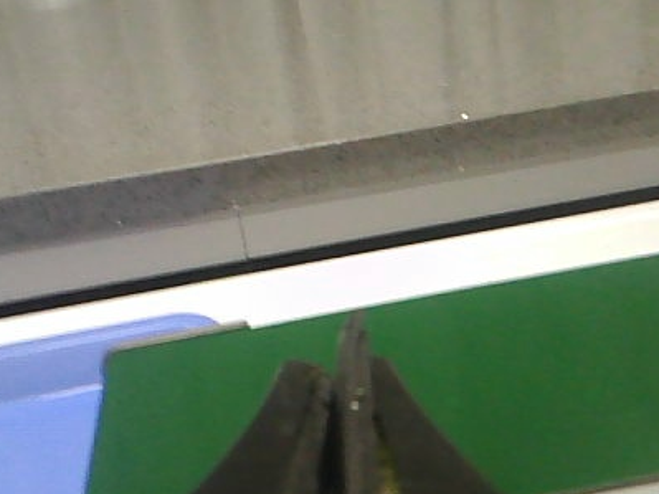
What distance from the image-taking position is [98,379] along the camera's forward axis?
50.5cm

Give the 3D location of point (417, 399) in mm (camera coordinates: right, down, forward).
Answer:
(40, 69, 370)

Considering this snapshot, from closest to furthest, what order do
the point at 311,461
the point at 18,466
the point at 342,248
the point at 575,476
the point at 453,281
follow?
1. the point at 311,461
2. the point at 575,476
3. the point at 18,466
4. the point at 453,281
5. the point at 342,248

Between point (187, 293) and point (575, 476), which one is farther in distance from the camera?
point (187, 293)

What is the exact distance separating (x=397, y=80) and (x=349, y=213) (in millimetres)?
141

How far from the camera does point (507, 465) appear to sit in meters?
0.330

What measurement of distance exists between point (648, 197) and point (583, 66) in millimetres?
114

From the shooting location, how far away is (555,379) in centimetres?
37.0

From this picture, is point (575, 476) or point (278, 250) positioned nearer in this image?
point (575, 476)

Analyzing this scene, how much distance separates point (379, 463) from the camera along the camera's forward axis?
3.30 inches

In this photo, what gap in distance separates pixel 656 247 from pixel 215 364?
1.115ft

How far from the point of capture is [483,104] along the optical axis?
59.8cm

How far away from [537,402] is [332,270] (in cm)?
26.2

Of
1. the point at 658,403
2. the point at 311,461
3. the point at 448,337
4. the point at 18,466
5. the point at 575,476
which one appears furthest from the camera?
the point at 18,466

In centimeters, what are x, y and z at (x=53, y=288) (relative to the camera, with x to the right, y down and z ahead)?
(-20.0, 3.0, 59.4)

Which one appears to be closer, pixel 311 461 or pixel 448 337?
pixel 311 461

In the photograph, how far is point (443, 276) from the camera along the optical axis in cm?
57.5

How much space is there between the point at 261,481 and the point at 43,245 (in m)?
0.533

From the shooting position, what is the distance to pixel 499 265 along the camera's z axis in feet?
1.906

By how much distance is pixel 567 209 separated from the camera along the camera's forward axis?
0.630 metres

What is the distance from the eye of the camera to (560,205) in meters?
0.630

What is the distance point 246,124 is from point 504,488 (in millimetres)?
378

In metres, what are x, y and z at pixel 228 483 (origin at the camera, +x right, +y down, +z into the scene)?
(-0.010, 0.023, 0.079)
